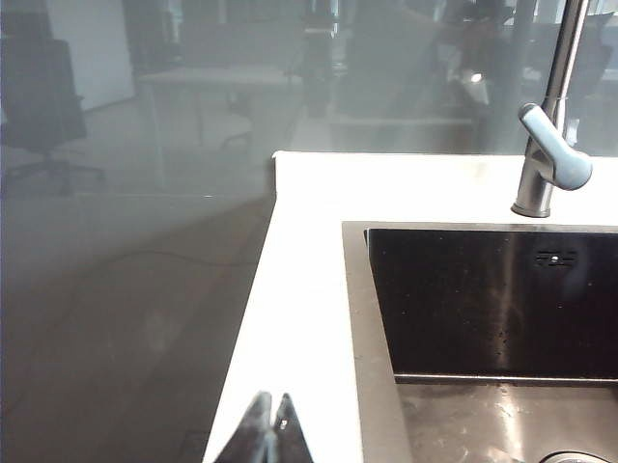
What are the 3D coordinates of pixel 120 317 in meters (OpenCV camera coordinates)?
(-0.317, 0.137, 0.708)

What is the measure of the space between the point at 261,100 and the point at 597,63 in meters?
0.45

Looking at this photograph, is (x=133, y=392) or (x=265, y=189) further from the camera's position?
(x=133, y=392)

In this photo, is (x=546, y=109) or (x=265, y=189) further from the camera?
(x=265, y=189)

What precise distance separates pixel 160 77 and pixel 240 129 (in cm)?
12.0

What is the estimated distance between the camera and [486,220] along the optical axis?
0.54 meters

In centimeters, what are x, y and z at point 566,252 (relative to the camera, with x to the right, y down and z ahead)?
(28.4, 2.2, 50.2)

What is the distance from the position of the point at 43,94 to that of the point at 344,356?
54.7 centimetres

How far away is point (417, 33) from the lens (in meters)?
0.56

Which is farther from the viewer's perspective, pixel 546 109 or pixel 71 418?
pixel 71 418

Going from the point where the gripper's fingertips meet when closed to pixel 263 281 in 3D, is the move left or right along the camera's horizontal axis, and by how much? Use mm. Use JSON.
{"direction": "left", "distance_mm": 38}

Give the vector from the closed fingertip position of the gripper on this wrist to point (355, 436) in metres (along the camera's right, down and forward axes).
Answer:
(0.029, 0.069, 0.135)

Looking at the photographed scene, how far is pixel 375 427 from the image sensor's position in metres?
0.23

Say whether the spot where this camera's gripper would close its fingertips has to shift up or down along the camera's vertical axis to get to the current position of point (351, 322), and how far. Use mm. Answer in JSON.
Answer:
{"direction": "down", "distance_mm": 28}

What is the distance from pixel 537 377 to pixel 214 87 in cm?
56.4

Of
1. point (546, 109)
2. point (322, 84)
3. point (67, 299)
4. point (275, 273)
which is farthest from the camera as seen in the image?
point (67, 299)

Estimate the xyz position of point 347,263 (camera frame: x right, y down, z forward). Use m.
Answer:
(0.028, 0.030, 0.413)

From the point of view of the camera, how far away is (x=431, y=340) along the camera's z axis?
54.6cm

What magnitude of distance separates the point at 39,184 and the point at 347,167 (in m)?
0.44

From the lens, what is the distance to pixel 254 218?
650 millimetres

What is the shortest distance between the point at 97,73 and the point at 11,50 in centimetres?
11.0

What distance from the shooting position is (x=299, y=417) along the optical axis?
24.2 cm

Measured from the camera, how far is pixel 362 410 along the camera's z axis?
9.56 inches

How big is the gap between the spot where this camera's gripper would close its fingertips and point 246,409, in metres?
0.17

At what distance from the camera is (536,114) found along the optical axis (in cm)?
45.7

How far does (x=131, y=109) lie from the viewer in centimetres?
59.2

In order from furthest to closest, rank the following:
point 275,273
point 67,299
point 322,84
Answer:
point 67,299 > point 322,84 > point 275,273
